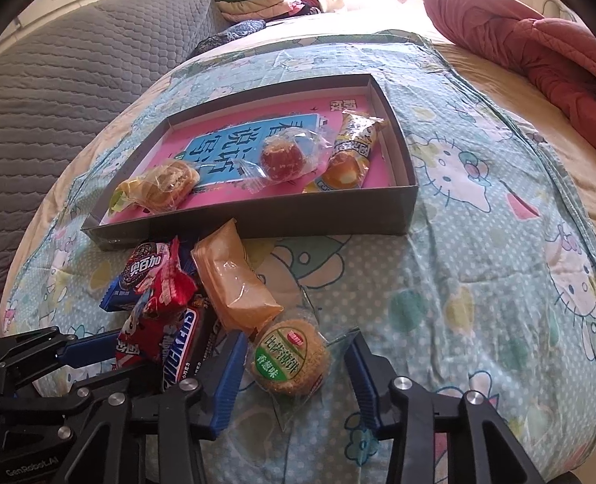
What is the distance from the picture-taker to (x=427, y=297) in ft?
0.39

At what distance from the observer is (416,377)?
0.315ft

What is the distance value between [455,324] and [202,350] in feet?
0.43

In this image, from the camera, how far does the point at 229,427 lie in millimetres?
100

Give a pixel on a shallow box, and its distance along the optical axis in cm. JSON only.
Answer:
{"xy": [406, 201], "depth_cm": 13.2}

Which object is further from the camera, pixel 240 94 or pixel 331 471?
pixel 240 94

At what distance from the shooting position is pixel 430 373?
0.311ft

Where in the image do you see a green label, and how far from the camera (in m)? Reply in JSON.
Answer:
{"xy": [289, 359], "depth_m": 0.098}

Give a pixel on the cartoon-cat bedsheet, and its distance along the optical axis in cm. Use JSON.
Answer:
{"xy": [485, 271], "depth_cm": 12.0}

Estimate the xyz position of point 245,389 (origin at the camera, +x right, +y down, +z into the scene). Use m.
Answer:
(-0.028, 0.076, 0.113)

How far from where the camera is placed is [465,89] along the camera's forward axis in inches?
10.87

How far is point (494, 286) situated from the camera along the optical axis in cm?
11.3

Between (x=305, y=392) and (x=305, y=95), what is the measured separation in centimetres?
32.1

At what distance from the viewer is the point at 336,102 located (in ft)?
0.89

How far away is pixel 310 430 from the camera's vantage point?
9.3cm

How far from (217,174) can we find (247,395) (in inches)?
7.43

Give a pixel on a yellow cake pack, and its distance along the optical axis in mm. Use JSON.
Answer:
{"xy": [349, 155], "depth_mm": 156}

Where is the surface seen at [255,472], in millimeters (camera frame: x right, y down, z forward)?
(-21, 113, 85)

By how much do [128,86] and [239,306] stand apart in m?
0.98

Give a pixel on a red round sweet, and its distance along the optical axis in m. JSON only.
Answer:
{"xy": [283, 159], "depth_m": 0.172}

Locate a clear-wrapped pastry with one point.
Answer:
[164, 186]

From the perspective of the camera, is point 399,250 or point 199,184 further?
point 199,184

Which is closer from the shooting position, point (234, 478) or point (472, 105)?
point (234, 478)
